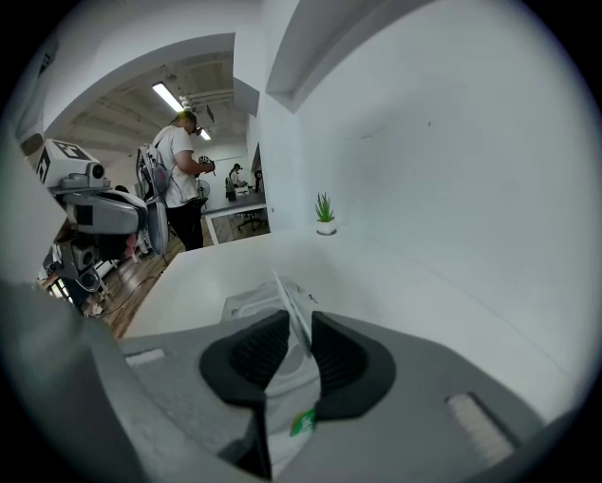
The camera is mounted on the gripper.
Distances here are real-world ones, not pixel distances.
The point at [243, 251] and the point at [292, 276] sit about 0.192 meters from each other.
Of the point at [199, 265] and the point at [320, 183], the one sitting further away is the point at [320, 183].
From where the picture was taken, the point at [243, 251] is about 0.397 meters away.
Measured in 3D, the distance from the point at [406, 211] to the point at [309, 116] is 0.636 meters.
Of the point at [406, 211] and the point at [309, 116], the more remote from the camera is the point at [309, 116].
The estimated distance from the point at [199, 265] to the point at [320, 183] is 0.577 meters.
Looking through the camera, the point at [292, 276] is about 0.285 meters away.
The scene depth at the point at [403, 204] is 0.281 meters.
